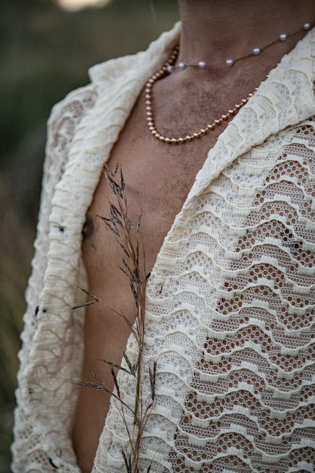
**Give me the range from the camera to the gold beaded necklace near (196, 133). Answer in a sentence.**
It's about 517 mm away.

**Find the real distance, not the image one, between the point at (204, 281) and the point at (178, 321). Tell me briefly.**
Close to 39 mm.

**Estimate depth: the point at (178, 321). Tell me briefly.**
About 466 mm from the camera.

**which is nearer, the point at (204, 281) or the point at (99, 73)
Tell me briefly.**
The point at (204, 281), by the look of it.

**Along the viewing direction, how far away is the point at (264, 260)? Tell me briefly.**
About 445 mm from the camera.

**From the point at (264, 260), how far is the gold beaded necklace near (196, 133)? Tell me briefly.**
About 140 mm apart.

